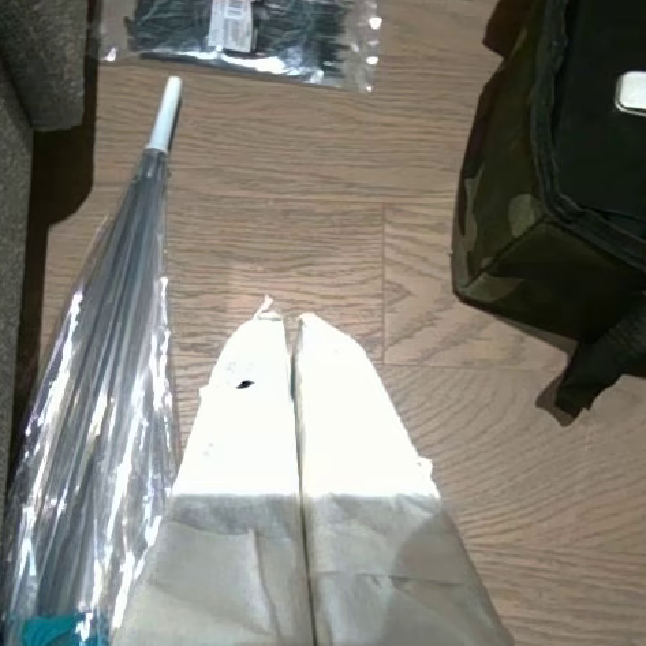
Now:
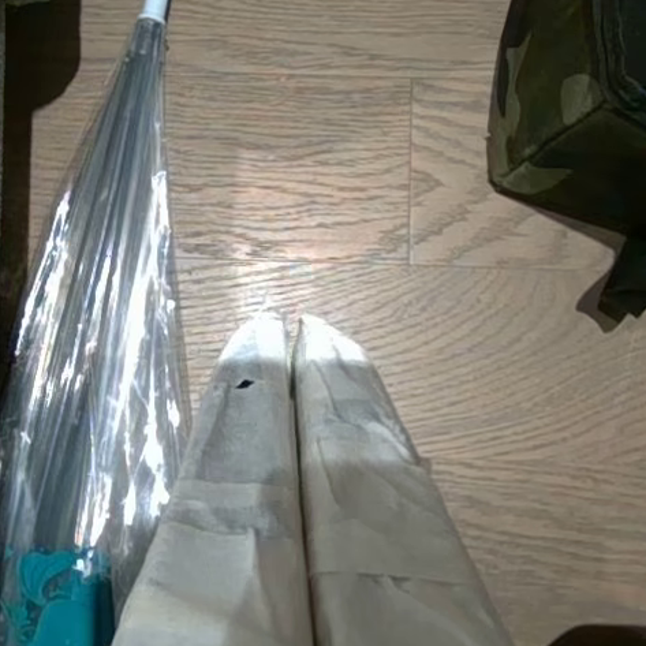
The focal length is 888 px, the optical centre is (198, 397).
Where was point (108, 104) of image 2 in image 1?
[116, 220]
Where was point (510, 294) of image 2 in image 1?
[475, 391]
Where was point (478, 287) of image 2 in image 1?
[447, 385]
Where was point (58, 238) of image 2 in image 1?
[67, 335]
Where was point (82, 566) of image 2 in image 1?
[81, 628]
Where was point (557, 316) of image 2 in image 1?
[519, 411]
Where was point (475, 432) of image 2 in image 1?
[448, 516]
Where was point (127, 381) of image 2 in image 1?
[128, 461]
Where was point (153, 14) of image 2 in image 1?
[158, 145]
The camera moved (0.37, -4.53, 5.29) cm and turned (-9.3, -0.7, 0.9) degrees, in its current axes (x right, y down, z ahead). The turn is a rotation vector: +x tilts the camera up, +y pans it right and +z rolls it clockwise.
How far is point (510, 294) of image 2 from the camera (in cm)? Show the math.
Same point in image 1: (475, 391)
Lens distortion: small
Without the rotation = (475, 391) rotated by (9.3, 0.7, -0.9) degrees = (490, 241)
Parallax in y = 241 - 294 = -53 px
Pixels from centre = 241 - 397 = -156 px
Depth = (focal length * move down - pixels from centre * move ahead) / parallax = (888 * (-4.53) - (-156) * 5.29) / (-53) = (-4022.64 - (-825.24)) / (-53) = -3197.4 / (-53) = 60.3 cm
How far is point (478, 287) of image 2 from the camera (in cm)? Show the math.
Same point in image 1: (447, 385)
Lens distortion: small
Without the rotation = (447, 385) rotated by (9.3, 0.7, -0.9) degrees = (461, 235)
Parallax in y = 235 - 287 = -52 px
Pixels from centre = 235 - 397 = -162 px
Depth = (focal length * move down - pixels from centre * move ahead) / parallax = (888 * (-4.53) - (-162) * 5.29) / (-52) = (-4022.64 - (-856.98)) / (-52) = -3165.66 / (-52) = 60.9 cm
